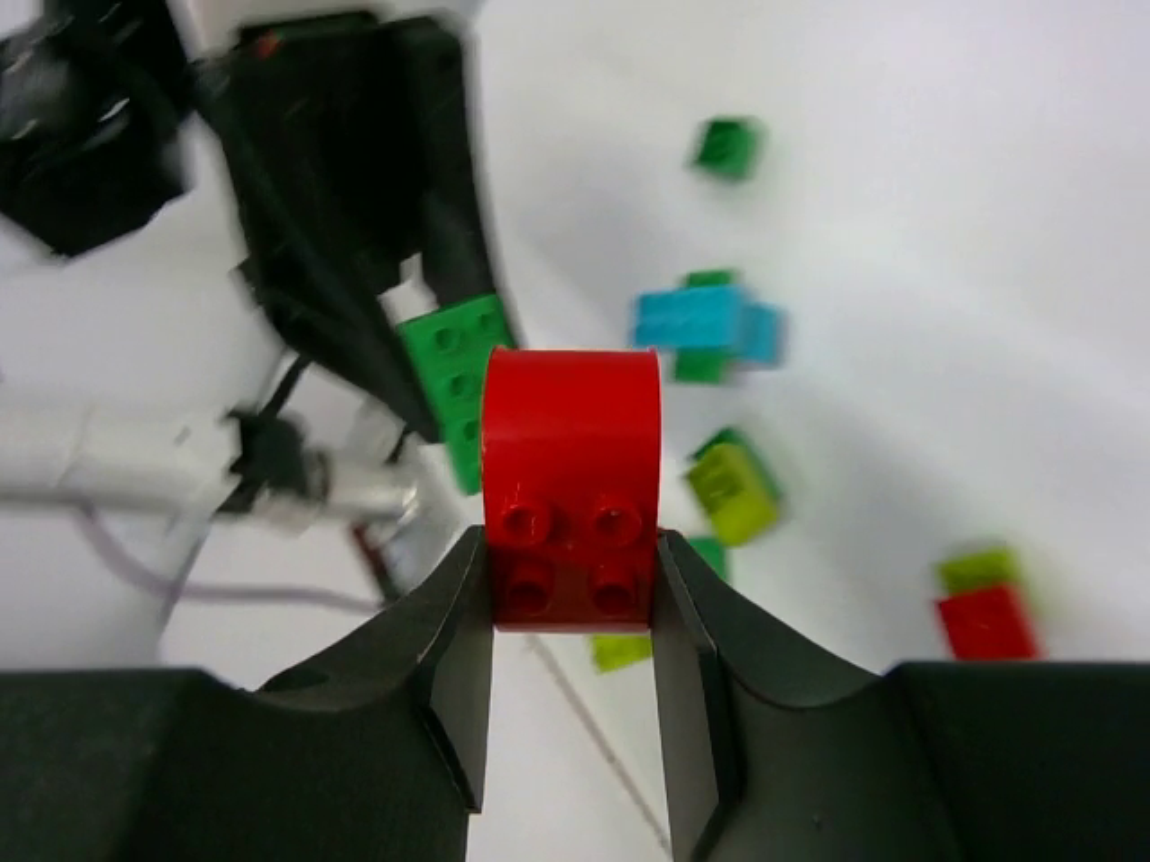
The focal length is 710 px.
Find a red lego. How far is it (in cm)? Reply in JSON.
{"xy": [572, 448], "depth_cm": 12.1}
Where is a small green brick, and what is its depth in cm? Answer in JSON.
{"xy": [728, 148], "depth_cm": 42.2}
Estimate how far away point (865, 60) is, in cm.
39.2
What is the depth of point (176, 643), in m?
1.00
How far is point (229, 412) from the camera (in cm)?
52.5
